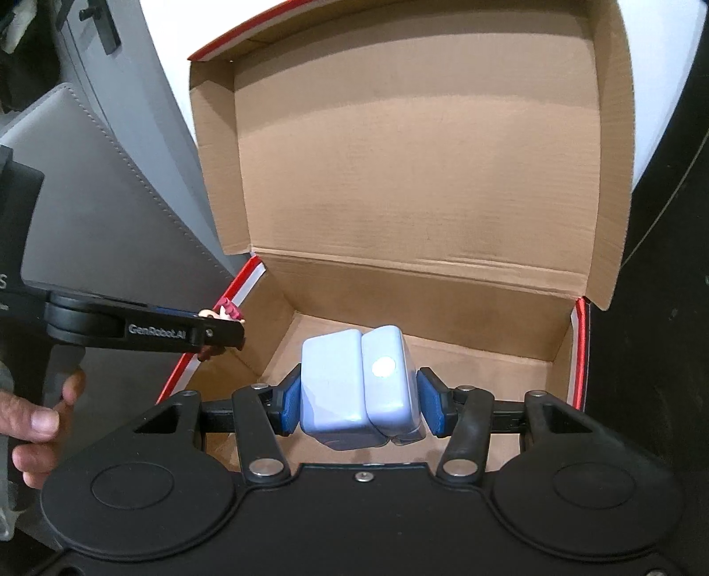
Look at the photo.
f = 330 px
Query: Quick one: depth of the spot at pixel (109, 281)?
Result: 0.248m
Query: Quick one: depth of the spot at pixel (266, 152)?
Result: 0.276m
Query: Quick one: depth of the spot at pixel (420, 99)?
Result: 0.195m
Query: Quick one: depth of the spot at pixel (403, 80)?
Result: 0.195m
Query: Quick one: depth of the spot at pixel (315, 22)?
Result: 0.193m
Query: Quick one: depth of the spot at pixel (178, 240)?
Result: 0.311m
